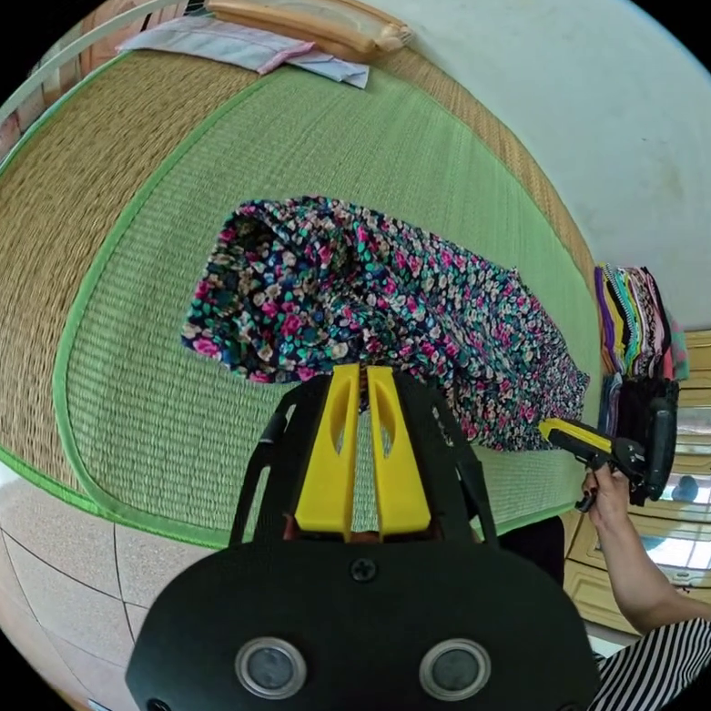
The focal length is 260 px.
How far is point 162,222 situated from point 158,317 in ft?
0.283

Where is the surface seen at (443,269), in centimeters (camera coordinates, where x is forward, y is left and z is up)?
(28.7, -10.3, 10.3)

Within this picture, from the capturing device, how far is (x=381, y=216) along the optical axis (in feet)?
0.834

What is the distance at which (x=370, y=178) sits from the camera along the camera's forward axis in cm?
27.6

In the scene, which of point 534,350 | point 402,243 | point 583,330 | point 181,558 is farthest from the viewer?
point 583,330

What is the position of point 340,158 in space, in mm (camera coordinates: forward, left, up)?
(261, 19, 236)

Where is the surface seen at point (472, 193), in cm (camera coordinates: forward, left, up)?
(37.4, -20.0, 28.7)

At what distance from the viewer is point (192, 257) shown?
0.602 feet

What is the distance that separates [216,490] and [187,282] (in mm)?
168

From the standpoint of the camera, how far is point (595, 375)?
66.4cm

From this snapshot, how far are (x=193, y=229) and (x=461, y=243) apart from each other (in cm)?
33.0

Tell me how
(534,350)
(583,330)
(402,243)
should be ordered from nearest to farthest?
(402,243) → (534,350) → (583,330)

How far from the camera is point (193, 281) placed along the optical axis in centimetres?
18.2

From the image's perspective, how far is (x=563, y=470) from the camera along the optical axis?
1.562ft

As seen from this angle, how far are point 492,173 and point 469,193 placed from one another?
0.523 feet

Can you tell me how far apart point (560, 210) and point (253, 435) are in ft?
3.489

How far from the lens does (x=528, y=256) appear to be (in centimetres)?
44.5

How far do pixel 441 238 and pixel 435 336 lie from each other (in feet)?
0.464

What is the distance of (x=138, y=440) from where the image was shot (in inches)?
5.81

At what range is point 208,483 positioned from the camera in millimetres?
169

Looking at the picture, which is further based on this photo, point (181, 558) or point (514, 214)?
point (514, 214)

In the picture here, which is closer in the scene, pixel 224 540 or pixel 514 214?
pixel 224 540

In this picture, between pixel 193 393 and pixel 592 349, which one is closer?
pixel 193 393
